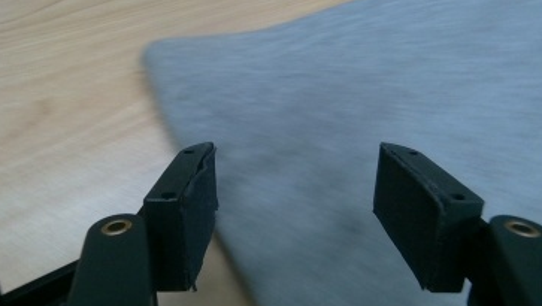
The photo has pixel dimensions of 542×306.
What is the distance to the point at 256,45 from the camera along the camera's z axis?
0.492 feet

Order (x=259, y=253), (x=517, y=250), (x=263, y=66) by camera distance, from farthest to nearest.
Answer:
(x=263, y=66)
(x=259, y=253)
(x=517, y=250)

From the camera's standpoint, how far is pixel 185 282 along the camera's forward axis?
7.1 centimetres

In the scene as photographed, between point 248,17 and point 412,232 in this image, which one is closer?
point 412,232

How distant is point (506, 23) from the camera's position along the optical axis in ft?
0.57

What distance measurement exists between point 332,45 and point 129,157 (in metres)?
0.10

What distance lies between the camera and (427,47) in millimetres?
160

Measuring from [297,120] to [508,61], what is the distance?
11.4 centimetres

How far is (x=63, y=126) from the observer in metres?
0.12

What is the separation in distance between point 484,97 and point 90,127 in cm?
17.1

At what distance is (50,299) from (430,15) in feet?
0.64

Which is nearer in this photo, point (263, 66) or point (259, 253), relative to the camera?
point (259, 253)

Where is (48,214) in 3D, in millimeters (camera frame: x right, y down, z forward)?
(-77, 21, 110)

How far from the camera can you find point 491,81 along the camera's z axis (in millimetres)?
154

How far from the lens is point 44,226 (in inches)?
4.25

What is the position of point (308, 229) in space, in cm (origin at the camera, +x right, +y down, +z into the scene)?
(1.3, 2.7, 11.7)

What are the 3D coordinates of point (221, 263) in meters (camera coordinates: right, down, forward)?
(-0.017, 0.037, 0.109)

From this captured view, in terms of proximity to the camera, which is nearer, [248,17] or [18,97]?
[18,97]

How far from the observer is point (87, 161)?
0.390 ft

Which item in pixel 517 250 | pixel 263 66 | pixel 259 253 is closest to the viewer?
pixel 517 250

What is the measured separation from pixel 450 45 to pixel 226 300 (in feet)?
0.51

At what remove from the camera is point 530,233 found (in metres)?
0.06
